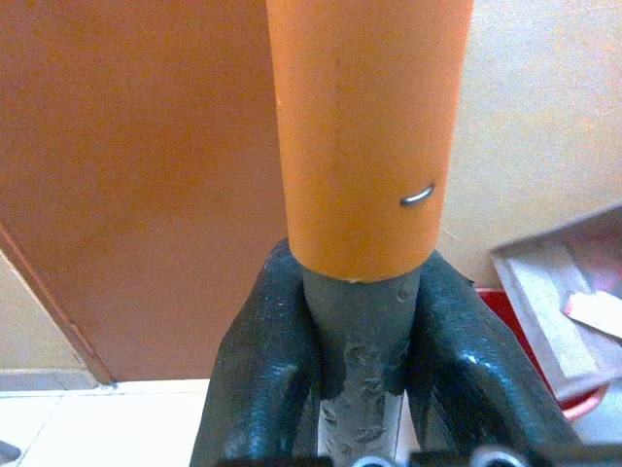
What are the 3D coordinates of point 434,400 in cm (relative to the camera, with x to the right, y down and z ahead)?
(1.9, 2.7, 6.3)

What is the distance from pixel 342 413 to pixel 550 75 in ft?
2.117

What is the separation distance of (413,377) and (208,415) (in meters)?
0.037

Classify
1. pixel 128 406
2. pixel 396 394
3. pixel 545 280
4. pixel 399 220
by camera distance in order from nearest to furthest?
pixel 399 220
pixel 396 394
pixel 545 280
pixel 128 406

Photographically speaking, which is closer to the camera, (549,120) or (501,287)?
(549,120)

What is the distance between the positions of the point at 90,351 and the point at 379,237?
3.343 feet

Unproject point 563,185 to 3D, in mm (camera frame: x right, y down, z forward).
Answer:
(417, -81, 658)

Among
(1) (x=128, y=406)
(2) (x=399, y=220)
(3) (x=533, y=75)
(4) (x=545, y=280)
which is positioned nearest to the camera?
(2) (x=399, y=220)

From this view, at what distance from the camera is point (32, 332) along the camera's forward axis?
3.149ft

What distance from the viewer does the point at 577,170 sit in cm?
64.2

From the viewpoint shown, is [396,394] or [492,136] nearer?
[396,394]

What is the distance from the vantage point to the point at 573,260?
0.733 metres

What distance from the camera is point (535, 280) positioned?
771mm

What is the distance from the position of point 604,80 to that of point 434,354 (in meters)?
0.682

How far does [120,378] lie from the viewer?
89.4cm

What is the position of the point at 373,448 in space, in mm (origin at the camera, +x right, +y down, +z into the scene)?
(13, 47, 87)

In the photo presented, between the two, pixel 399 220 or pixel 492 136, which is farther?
pixel 492 136

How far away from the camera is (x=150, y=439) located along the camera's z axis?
3.082 feet

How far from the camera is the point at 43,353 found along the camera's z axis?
1009 mm

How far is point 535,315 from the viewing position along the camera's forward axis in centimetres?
73.7

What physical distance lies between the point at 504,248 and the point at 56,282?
36.94 inches

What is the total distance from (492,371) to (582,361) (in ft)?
2.566

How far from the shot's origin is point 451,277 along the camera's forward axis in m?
0.072
